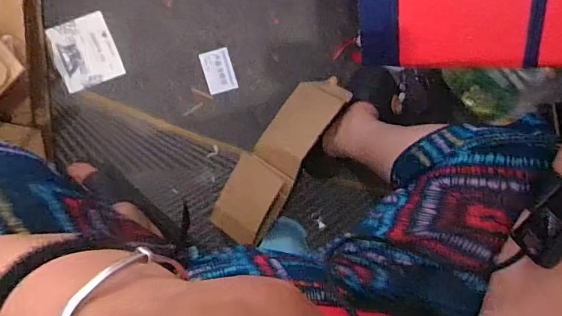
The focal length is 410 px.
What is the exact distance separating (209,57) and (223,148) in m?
0.159

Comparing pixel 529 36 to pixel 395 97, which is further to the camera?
pixel 395 97

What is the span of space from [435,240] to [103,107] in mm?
576

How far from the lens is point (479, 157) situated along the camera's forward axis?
395 mm

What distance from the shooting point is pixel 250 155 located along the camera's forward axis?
71.3 cm

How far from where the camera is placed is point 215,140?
72.6cm

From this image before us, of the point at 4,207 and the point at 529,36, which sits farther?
the point at 4,207

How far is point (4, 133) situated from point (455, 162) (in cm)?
63.2

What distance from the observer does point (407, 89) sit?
712 millimetres

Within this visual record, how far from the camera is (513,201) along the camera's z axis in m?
0.352

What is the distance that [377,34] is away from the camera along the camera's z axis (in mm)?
315

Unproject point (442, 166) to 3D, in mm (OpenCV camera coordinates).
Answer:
(164, 9, 421)

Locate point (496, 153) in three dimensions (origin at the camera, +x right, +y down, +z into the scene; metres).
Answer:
(0.202, -0.005, 0.389)

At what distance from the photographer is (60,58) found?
2.282ft

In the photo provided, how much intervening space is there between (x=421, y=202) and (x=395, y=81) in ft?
1.156

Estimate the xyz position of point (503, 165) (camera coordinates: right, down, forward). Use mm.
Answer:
(199, 6, 372)

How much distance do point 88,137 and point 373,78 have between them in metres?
0.497

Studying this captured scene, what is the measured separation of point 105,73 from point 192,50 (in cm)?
15.0

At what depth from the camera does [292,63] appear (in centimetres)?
73.8

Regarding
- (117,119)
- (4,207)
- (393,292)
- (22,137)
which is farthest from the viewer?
(117,119)

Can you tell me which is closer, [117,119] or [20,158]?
[20,158]

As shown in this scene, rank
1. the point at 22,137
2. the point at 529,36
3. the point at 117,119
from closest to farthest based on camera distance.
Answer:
the point at 529,36 < the point at 22,137 < the point at 117,119

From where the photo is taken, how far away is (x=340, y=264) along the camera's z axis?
0.442 metres
